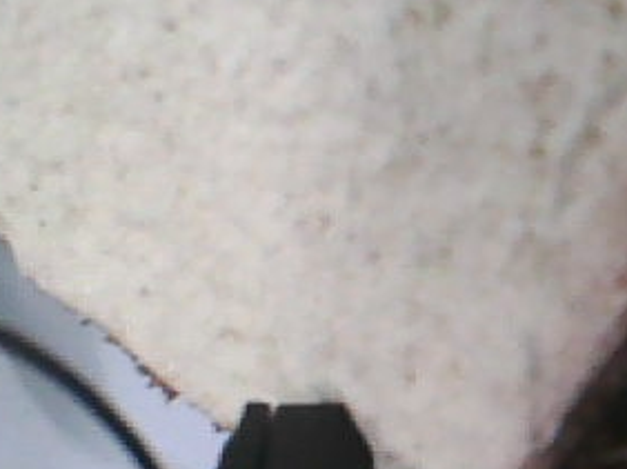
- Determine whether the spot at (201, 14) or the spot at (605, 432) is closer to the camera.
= spot at (605, 432)
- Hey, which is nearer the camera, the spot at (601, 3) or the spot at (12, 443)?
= spot at (601, 3)
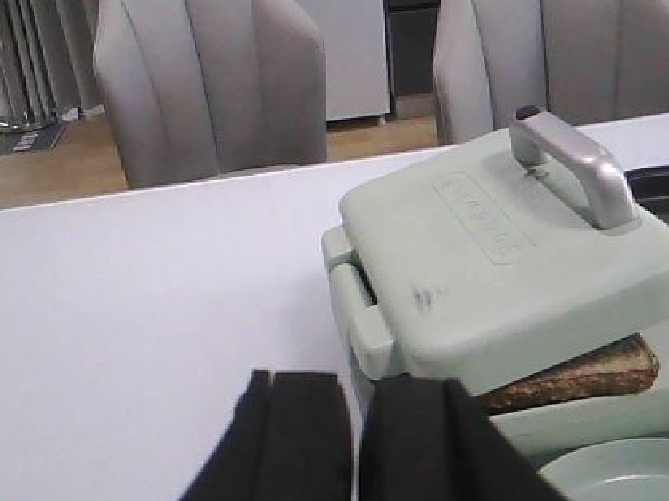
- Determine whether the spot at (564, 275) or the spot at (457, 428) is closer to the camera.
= spot at (457, 428)
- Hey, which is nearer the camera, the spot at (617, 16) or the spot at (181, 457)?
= spot at (181, 457)
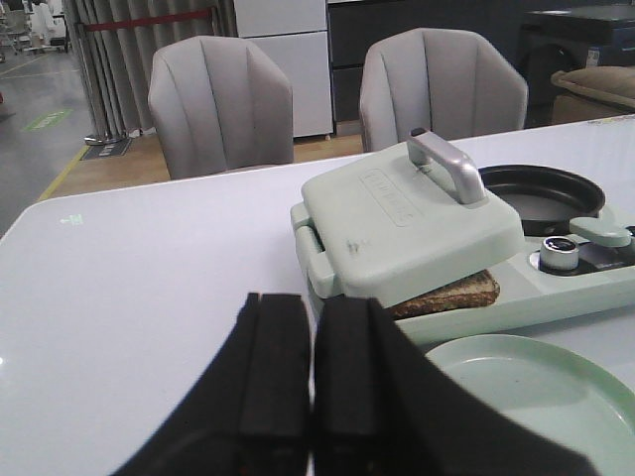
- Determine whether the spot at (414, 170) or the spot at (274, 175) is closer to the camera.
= spot at (414, 170)
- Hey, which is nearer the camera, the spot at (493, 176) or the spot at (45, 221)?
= spot at (493, 176)
